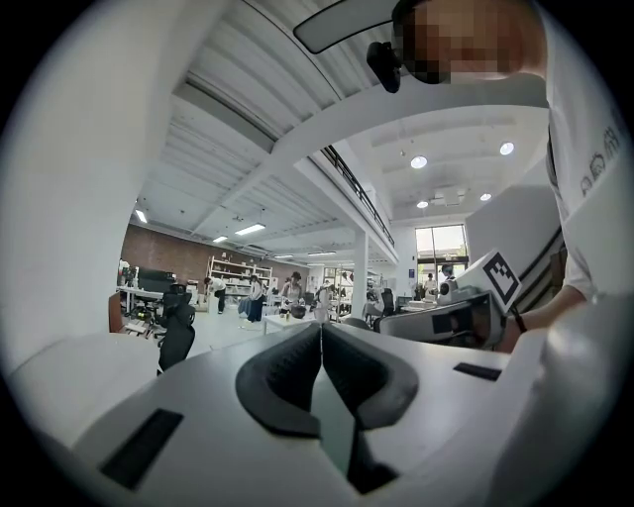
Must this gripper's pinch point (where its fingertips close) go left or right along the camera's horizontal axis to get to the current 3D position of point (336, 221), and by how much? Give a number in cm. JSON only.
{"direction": "right", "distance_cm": 43.7}

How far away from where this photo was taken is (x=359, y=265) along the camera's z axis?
3.16m

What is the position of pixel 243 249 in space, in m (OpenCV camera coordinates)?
(-2.683, -0.118, 5.143)

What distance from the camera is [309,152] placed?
1.26 m

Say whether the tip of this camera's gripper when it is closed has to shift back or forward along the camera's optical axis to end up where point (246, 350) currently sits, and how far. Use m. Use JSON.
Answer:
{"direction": "back", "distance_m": 0.043}

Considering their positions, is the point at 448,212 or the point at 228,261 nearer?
the point at 228,261

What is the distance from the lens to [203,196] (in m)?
2.49

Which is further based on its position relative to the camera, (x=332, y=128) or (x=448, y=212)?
(x=448, y=212)

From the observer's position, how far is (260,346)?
0.07 meters

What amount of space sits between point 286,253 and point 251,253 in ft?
4.48

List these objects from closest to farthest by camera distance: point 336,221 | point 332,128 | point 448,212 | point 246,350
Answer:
point 246,350 → point 332,128 → point 336,221 → point 448,212

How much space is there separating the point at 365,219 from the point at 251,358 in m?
3.41

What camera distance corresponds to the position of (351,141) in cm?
355.8

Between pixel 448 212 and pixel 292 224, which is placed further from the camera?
pixel 448 212

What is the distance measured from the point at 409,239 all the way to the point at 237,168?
7.74 meters

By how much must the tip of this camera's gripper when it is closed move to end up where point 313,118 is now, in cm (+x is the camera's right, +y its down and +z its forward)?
(-3.6, -126.4, 97.1)

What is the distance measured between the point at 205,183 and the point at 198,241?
11.163 feet

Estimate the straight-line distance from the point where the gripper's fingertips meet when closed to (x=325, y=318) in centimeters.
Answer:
336.0

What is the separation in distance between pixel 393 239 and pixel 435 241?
2140 millimetres

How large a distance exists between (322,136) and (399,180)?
225.86 inches

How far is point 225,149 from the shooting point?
1449 mm

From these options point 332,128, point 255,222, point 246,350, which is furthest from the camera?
point 255,222

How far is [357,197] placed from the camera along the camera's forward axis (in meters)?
2.64

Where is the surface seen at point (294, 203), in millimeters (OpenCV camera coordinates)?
(-418, -933, 2756)

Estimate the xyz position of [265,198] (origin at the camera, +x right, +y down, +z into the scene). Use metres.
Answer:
(-0.939, -1.000, 2.607)

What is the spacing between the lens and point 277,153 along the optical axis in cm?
131.9

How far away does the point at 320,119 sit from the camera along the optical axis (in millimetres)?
1042
